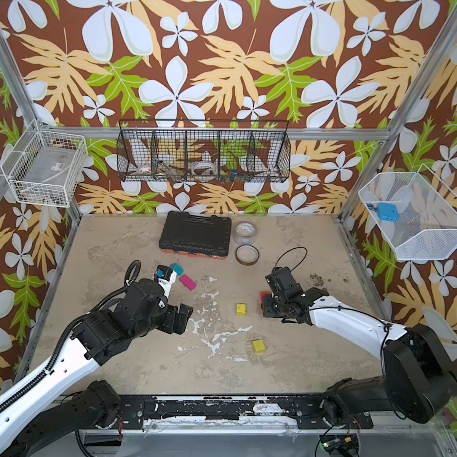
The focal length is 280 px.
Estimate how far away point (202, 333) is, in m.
0.90
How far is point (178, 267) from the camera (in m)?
1.07
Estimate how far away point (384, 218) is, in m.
0.87
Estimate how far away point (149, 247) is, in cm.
112.0
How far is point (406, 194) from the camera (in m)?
0.89
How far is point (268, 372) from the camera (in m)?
0.83
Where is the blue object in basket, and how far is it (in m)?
(388, 212), 0.872 m
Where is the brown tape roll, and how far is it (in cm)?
(242, 263), 107.0 cm
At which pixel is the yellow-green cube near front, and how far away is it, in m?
(259, 346), 0.850 m
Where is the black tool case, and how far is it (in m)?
(182, 232), 1.110 m
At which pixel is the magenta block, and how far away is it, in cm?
(189, 283), 101.0 cm
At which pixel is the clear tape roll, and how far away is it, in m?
(245, 232), 1.165 m
